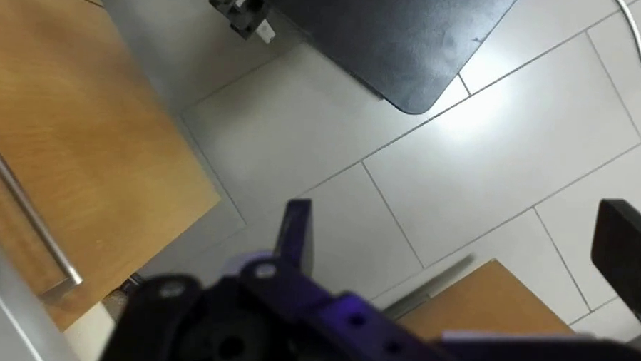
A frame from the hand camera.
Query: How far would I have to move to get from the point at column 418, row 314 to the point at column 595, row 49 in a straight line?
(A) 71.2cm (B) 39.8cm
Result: (A) 71.2cm
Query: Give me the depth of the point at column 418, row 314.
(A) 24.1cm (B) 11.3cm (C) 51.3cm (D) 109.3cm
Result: (D) 109.3cm
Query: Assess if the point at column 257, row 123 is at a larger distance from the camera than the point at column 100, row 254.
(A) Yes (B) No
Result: (A) Yes
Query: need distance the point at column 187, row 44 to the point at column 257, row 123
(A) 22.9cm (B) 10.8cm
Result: (A) 22.9cm
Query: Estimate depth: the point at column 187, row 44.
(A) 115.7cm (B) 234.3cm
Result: (A) 115.7cm
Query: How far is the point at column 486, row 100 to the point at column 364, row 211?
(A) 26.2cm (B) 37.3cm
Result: (B) 37.3cm
